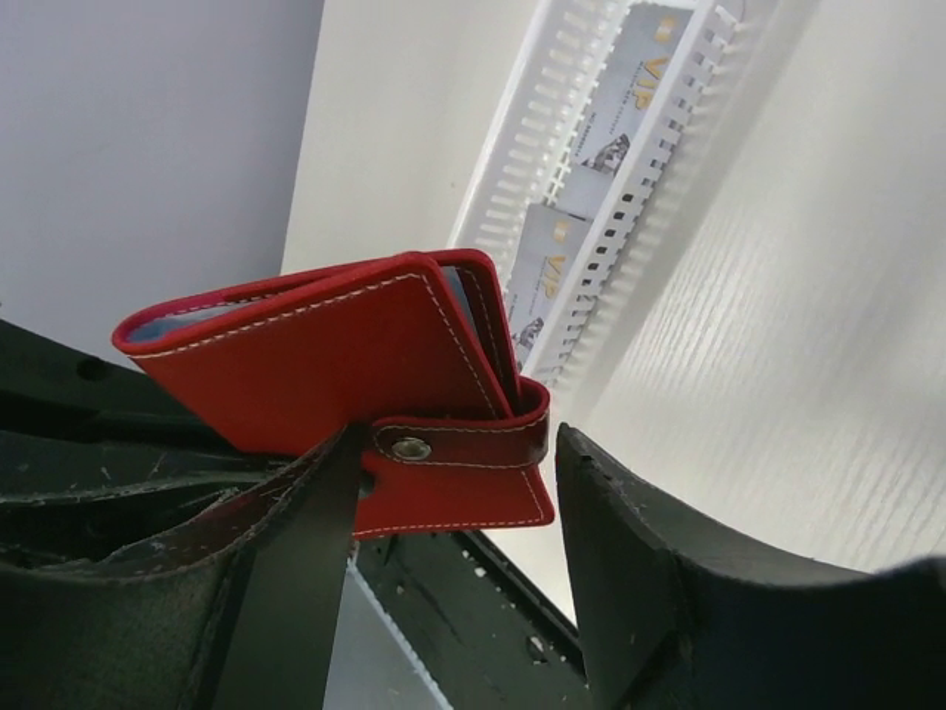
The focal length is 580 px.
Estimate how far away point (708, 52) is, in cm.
26.3
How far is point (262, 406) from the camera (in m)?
0.14
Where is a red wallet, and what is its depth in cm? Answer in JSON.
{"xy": [395, 346], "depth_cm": 12.0}
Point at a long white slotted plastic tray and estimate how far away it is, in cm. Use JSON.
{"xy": [523, 161], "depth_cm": 35.4}
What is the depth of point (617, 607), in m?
0.09
